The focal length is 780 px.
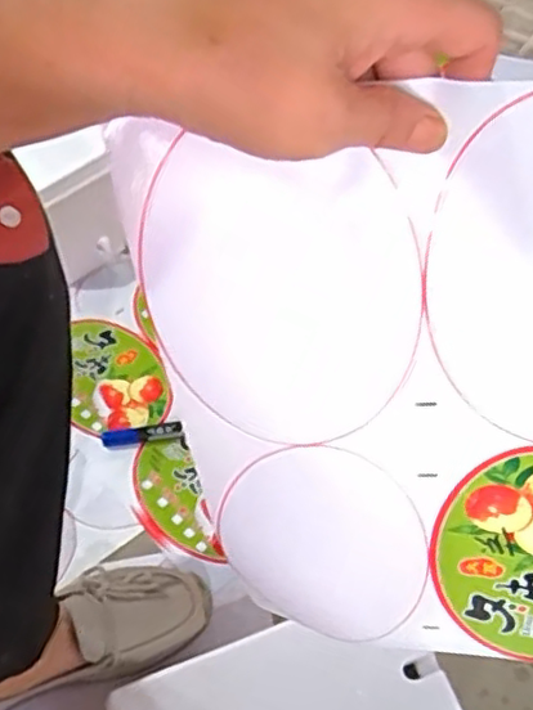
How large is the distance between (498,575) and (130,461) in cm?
41.4

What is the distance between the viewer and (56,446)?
46.2 centimetres

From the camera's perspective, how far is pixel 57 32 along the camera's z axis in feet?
0.81

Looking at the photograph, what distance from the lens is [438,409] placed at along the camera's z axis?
1.207 ft

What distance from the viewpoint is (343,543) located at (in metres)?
0.43

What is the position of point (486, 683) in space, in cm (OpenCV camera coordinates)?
(17.9, 26.9, 60.0)

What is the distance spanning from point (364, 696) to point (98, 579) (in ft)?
0.77

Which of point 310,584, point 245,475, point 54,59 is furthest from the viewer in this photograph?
point 310,584

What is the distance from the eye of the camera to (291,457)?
39.4 centimetres

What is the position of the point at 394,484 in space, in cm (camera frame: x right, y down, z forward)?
(6.7, 6.8, 39.6)

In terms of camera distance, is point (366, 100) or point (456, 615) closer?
point (366, 100)

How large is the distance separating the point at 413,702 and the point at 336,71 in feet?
1.57

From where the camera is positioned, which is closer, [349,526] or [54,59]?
[54,59]

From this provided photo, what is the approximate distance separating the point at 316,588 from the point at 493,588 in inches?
4.08

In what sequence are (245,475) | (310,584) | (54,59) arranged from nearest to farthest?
(54,59)
(245,475)
(310,584)

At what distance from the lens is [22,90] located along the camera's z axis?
260 millimetres

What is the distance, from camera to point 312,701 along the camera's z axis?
56.9cm

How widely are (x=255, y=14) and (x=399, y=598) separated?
0.33 metres

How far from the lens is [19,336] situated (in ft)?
1.21

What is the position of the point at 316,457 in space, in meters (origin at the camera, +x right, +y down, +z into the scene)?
(0.026, 0.053, 0.392)

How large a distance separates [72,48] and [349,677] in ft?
1.60

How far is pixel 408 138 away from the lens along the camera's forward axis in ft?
0.97
